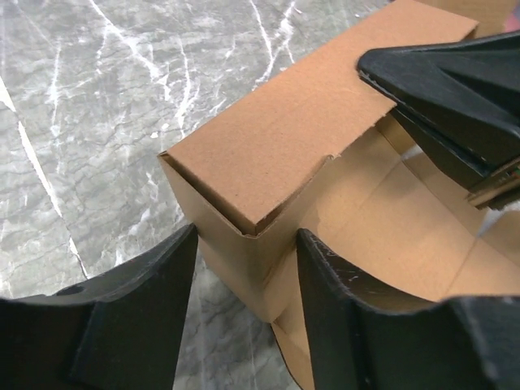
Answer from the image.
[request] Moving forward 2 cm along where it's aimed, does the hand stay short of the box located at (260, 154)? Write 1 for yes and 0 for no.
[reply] 0
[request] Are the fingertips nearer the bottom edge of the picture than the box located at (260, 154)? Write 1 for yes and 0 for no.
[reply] 1
